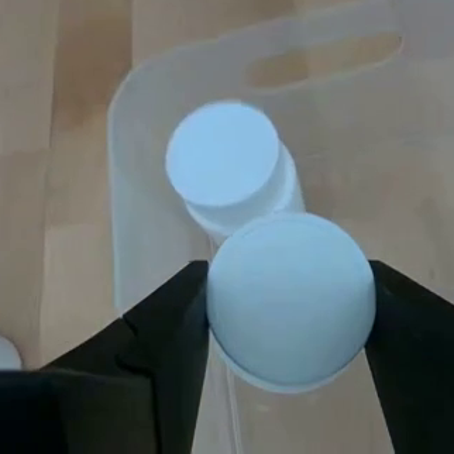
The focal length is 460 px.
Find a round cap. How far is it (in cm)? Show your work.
Position in the image: (289, 279)
Endpoints: (291, 213), (291, 391)
Span in pixels = 391 - 213 = 178 px
Real span ≈ 3.5 cm
Distance = focal length × real span / span in pixels = 460 × 3.5 / 178 = 9.0 cm
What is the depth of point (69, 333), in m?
0.197
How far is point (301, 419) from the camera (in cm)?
18.2
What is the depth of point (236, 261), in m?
0.093
